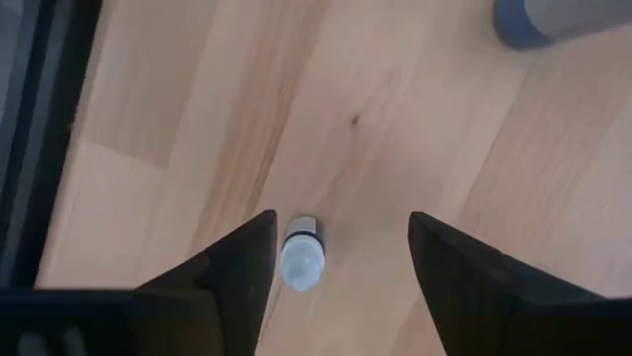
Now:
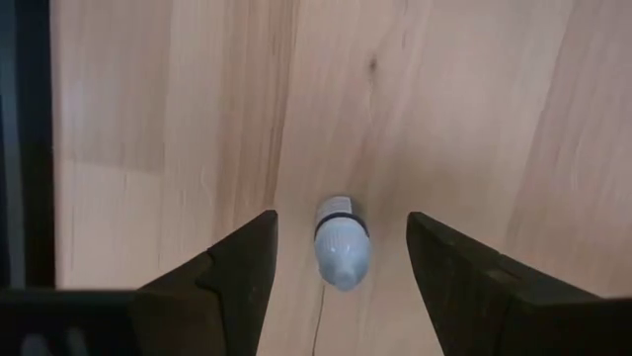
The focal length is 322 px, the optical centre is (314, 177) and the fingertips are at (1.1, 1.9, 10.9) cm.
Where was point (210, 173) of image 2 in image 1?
[206, 180]
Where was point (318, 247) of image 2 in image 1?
[284, 257]
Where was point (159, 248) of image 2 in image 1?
[146, 243]
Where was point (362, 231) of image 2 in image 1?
[320, 247]
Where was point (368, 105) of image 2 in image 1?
[347, 148]
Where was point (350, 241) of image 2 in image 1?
[309, 254]
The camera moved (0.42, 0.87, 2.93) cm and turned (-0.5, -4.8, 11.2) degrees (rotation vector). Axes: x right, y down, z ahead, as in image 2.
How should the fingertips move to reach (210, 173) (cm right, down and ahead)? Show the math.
Match in image 1: (206, 180)
Lens distortion: small
Corrected for the turn = (206, 180) rotated by (0.5, 4.8, -11.2) degrees = (237, 195)
Shift in x = 237 - 210 = 27 px
Pixels from centre = 237 - 314 = -77 px
Depth = (focal length × move right - pixels from centre × move ahead) / shift = (322 × 0.42 - (-77) × 2.93) / 27 = (135.24 - (-225.61)) / 27 = 360.85 / 27 = 13.4 cm
Right of the camera = (x - centre x) × depth / focal length = (210 - 314) × 13.4 / 322 = -4.3 cm
Down from the camera = (y - centre y) × depth / focal length = (173 - 177) × 13.4 / 322 = -0.2 cm
From the fingertips = (right, down, depth) - fingertips = (-4.3, -0.2, 13.4) - (1.1, 1.9, 10.9) = (-5.4, -2.1, 2.5) cm
Between the fingers? no
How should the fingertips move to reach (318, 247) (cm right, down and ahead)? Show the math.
Match in image 1: (284, 257)
Lens distortion: small
Corrected for the turn = (284, 257) rotated by (0.5, 4.8, -11.2) degrees = (327, 256)
Shift in x = 327 - 318 = 9 px, too small to triangulate
Depth by eye ≈ 10.1 cm
Right of the camera = (x - centre x) × depth / focal length = (318 - 314) × 10.1 / 322 = 0.1 cm
Down from the camera = (y - centre y) × depth / focal length = (247 - 177) × 10.1 / 322 = 2.2 cm
From the fingertips = (right, down, depth) - fingertips = (0.1, 2.2, 10.1) - (1.1, 1.9, 10.9) = (-1.0, 0.3, -0.8) cm
Between the fingers? yes
